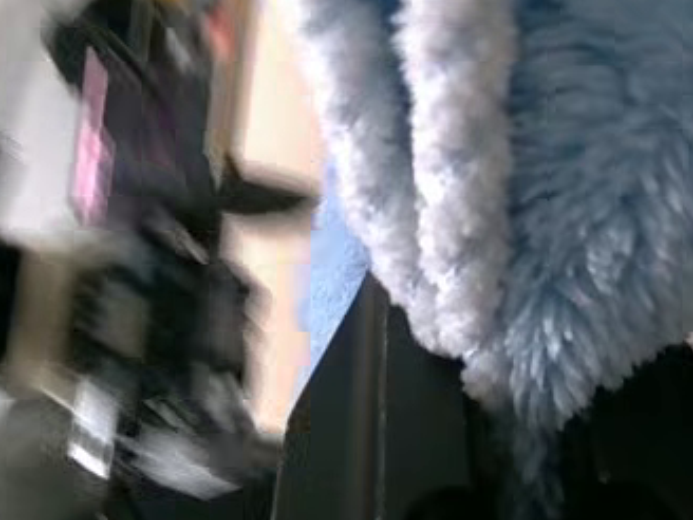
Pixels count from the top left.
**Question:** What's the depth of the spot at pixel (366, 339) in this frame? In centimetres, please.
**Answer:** 6.6 cm

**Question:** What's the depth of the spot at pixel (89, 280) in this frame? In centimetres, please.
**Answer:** 25.0 cm

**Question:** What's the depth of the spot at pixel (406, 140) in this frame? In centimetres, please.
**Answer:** 6.3 cm

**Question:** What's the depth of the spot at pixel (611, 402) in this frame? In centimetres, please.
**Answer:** 6.0 cm

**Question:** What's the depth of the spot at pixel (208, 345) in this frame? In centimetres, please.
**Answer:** 25.2 cm

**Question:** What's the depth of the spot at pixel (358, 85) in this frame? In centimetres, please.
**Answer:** 6.4 cm

